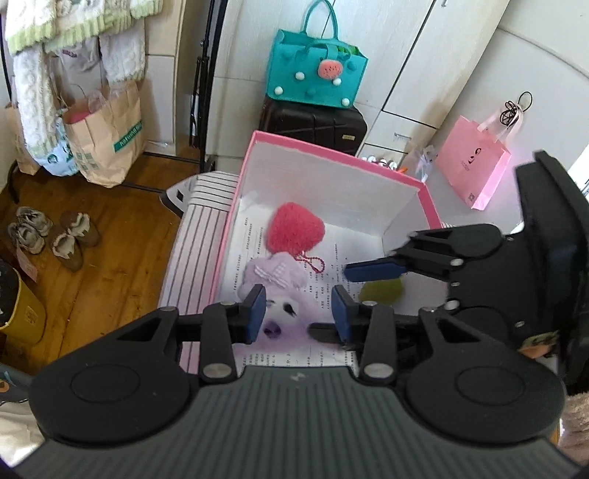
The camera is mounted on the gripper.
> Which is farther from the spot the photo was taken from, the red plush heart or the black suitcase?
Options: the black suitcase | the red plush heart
the black suitcase
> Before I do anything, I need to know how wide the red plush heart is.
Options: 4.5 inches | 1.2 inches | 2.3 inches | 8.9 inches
2.3 inches
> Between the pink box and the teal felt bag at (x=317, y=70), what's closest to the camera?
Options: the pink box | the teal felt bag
the pink box
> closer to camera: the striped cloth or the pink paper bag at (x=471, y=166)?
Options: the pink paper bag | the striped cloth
the striped cloth
